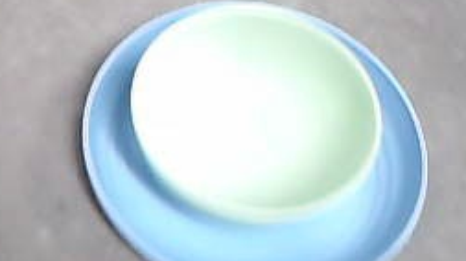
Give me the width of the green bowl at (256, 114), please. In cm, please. Around 13.6 centimetres, I'd say.
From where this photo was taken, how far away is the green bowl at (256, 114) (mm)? Roughly 513 millimetres.
